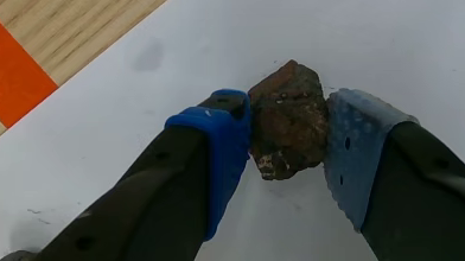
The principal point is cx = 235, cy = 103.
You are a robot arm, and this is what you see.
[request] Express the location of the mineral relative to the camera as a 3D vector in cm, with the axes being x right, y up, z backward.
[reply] 1.5, -0.4, -12.9
